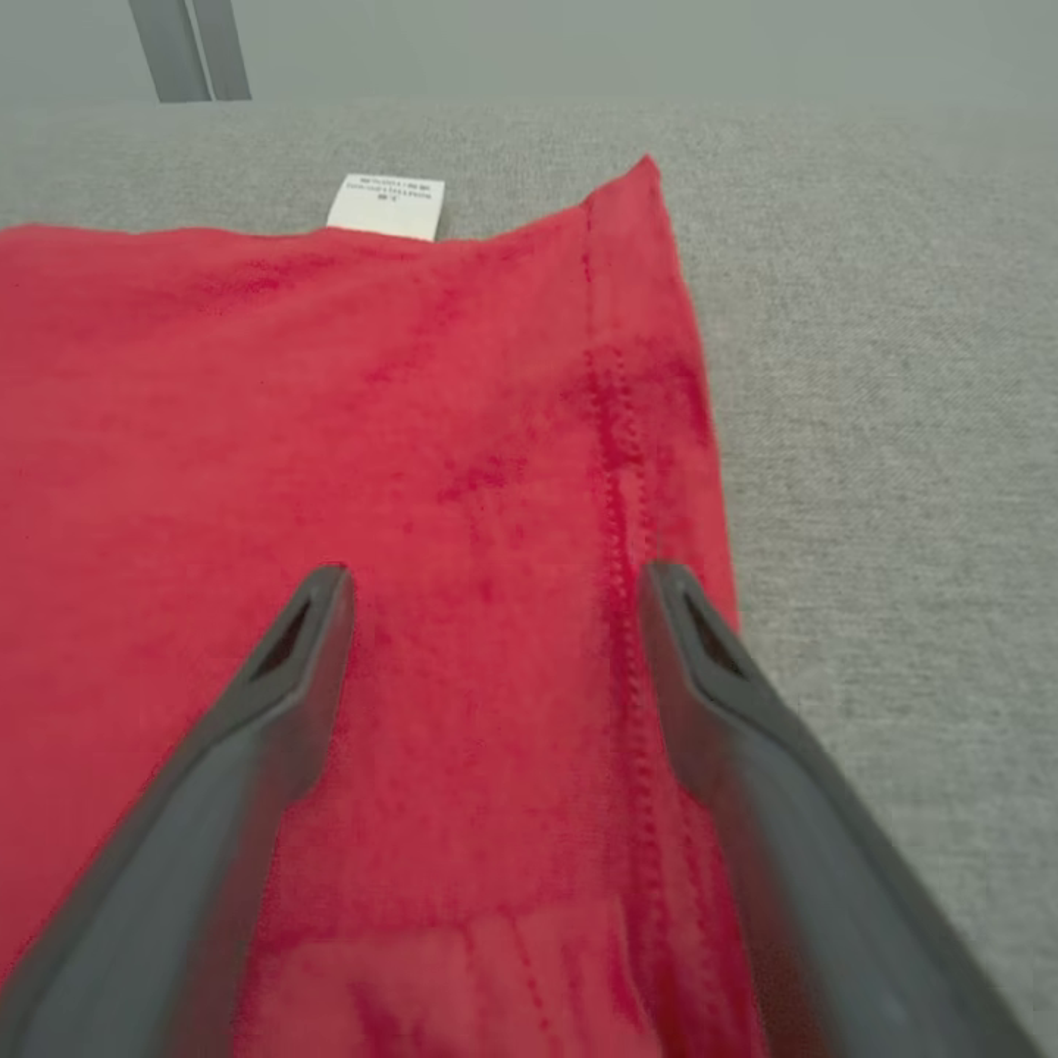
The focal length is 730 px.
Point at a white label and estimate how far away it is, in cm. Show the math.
Position in the image: (387, 203)
Endpoints: (337, 197), (439, 211)
Apparent span = sqrt((439 - 337)^2 + (211 - 197)^2) = 103 px
Actual span: about 2.7 cm
Depth = focal length * actual span / apparent span = 730 * 2.7 / 103 = 19.1 cm
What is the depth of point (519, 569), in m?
0.117
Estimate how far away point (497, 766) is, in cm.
9.8
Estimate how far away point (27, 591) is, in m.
0.114
